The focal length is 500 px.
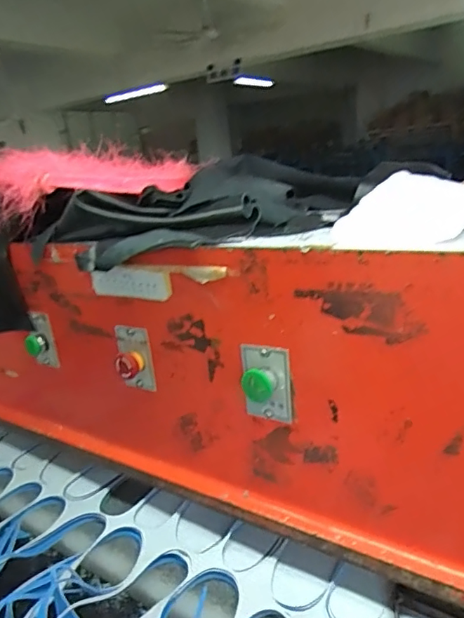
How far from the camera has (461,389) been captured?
0.444 metres

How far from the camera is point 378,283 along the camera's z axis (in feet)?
1.509

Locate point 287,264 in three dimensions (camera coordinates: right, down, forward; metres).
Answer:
(0.056, -0.044, 0.506)

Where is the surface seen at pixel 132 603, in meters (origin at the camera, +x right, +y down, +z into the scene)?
(-0.128, 0.379, 0.614)

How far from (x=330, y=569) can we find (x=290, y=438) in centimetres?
17.2

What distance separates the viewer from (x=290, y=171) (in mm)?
877

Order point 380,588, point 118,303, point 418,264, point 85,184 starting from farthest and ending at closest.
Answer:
point 85,184
point 118,303
point 380,588
point 418,264

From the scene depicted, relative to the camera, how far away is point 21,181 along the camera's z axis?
70.1cm

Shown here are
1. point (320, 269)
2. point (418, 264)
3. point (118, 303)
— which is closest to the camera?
point (418, 264)

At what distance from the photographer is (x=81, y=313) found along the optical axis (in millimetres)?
712

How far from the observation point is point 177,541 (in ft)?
2.156

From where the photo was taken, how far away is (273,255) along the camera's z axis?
52.0cm

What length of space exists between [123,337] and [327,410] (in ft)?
0.985

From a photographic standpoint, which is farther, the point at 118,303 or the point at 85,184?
the point at 85,184

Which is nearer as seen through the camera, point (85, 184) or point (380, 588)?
point (380, 588)

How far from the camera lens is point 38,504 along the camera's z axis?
2.492 ft

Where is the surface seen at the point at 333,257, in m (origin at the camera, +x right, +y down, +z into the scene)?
(0.097, -0.049, 0.483)

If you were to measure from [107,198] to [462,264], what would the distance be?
49.2cm

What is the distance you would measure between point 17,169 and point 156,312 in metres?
0.283

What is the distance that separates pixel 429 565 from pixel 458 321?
0.261m

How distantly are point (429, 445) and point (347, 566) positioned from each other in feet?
0.659

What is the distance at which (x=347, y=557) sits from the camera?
21.07 inches

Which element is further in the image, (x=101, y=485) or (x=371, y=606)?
(x=101, y=485)
